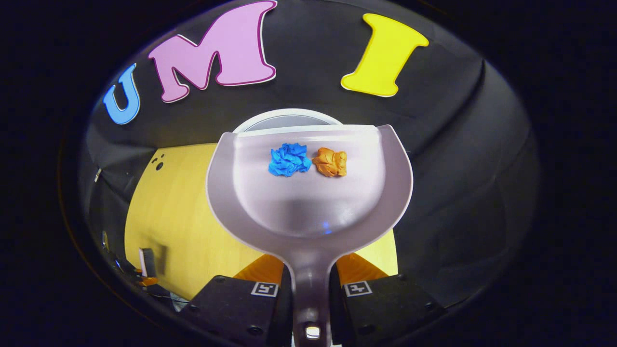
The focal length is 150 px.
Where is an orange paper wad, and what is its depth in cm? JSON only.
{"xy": [330, 162], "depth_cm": 15.6}
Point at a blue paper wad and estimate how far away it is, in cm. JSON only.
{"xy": [289, 160], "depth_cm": 16.2}
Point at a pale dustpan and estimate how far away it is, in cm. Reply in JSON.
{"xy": [308, 206], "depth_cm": 15.6}
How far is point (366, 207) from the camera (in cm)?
15.2
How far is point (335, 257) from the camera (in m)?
0.10
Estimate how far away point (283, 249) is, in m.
0.12
